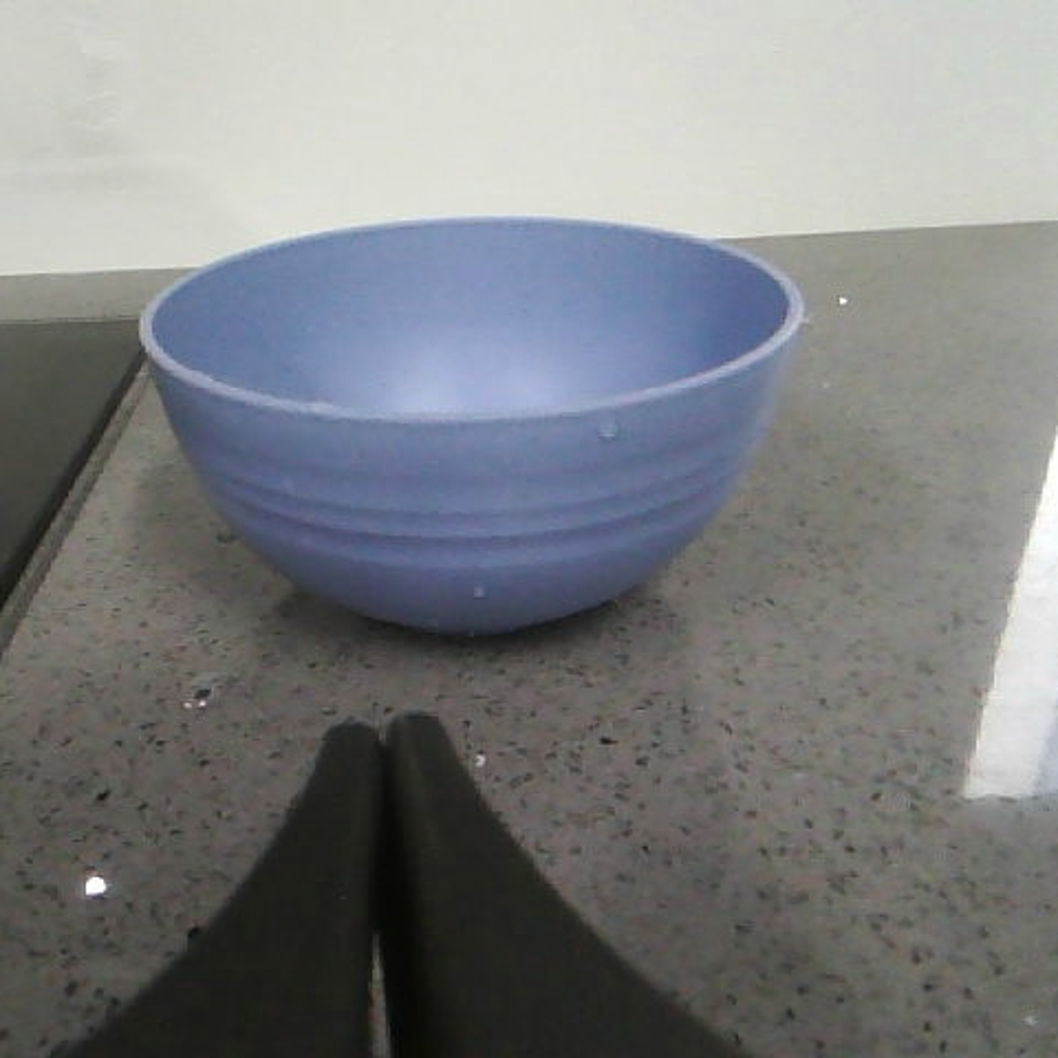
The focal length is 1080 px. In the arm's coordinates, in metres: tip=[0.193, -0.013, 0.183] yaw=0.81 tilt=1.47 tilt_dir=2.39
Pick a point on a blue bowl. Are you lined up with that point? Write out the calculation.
Blue bowl: at (468, 419)
Going straight down, the gripper lands: below the picture
Error right in the picture ≈ 0.015 m
Error up in the picture ≈ 0.083 m
Picture right, in the arm's axes = (cos(yaw), sin(yaw)) = (cos(0.81), sin(0.81)) = (0.689, 0.724)
Picture up, in the arm's axes = (-sin(yaw), cos(yaw)) = (-0.724, 0.689)
Move = error right × picture right + error up × picture up = 0.015 × (0.689, 0.724) + 0.083 × (-0.724, 0.689) = (-0.050, 0.068) m
New position = tip + move = (0.193, -0.013) + (-0.050, 0.068) = (0.143, 0.055) m
Distance to move = √((-0.050)² + 0.068²) = 0.084 m
Lined up (within 0.02 m)? 0.084 ≥ 0.02, so no
